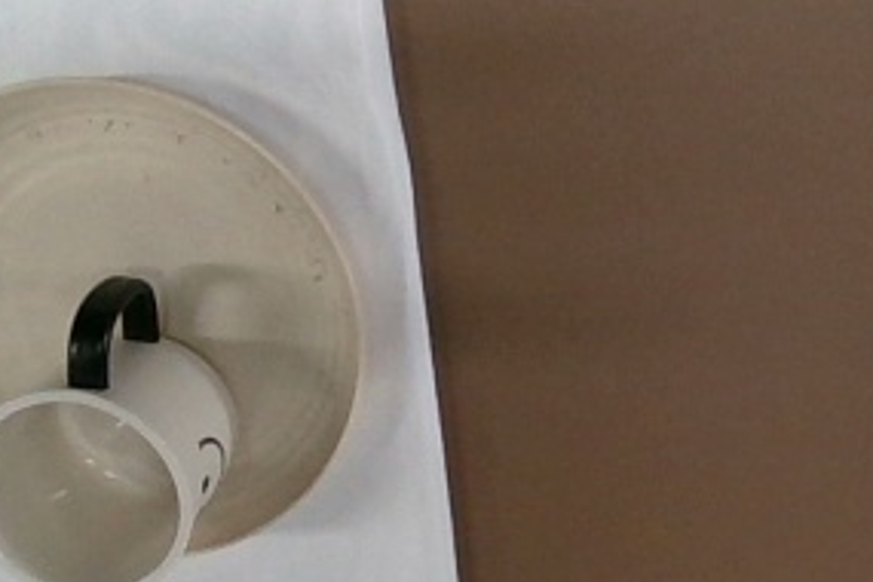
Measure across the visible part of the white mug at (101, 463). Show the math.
True span ≈ 11.6 cm
Edge pixels: (14, 565), (195, 353)
Span in pixels = √((195 - 14)² + (565 - 353)²) = 279 px
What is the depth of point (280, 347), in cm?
54.4
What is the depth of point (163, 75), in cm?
50.9
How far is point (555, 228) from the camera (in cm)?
53.4
